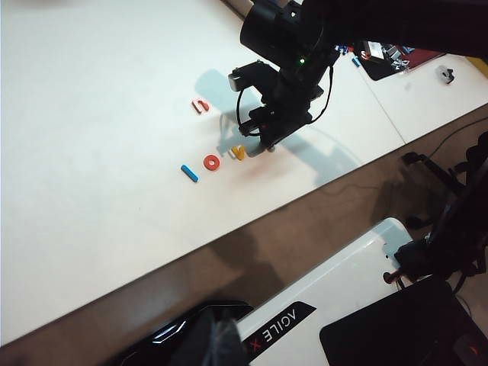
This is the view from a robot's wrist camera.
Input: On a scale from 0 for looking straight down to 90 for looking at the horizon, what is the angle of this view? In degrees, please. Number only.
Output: 32
